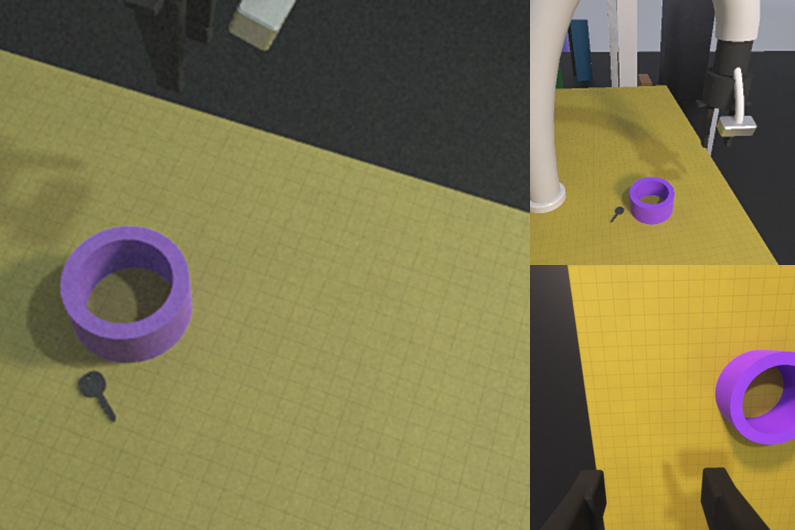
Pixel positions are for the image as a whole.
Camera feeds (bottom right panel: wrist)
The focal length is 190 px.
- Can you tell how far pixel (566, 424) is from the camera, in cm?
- Around 107.7 cm.
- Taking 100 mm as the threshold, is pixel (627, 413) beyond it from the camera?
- yep
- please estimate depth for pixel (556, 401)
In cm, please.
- It's 103.7 cm away.
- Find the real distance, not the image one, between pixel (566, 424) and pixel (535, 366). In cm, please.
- The distance is about 35.4 cm.
